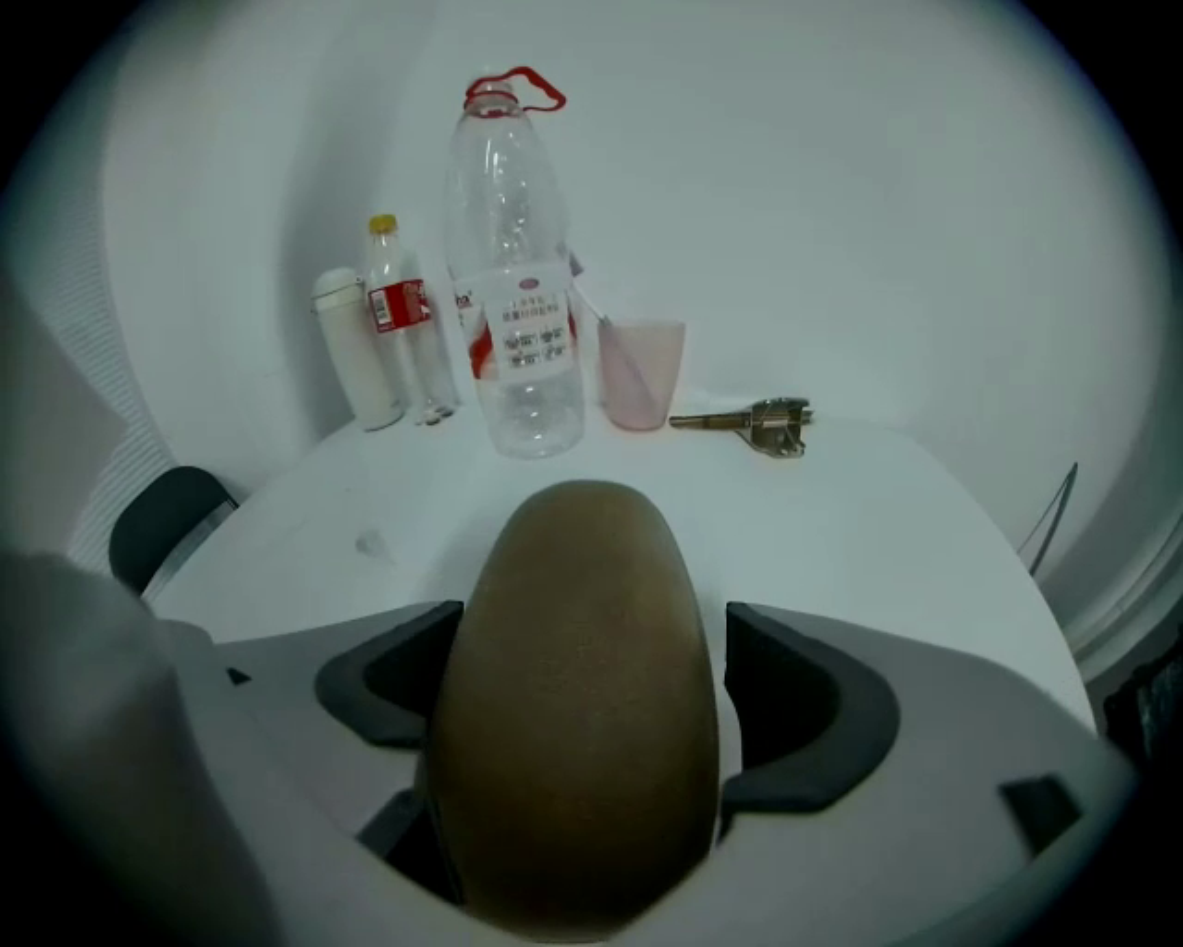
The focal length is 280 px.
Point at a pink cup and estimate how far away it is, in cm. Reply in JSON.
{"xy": [638, 354], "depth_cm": 22.3}
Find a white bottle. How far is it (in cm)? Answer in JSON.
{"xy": [487, 222], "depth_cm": 14.8}
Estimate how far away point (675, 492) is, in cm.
20.0
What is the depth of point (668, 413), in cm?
28.3
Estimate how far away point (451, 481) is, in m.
0.226
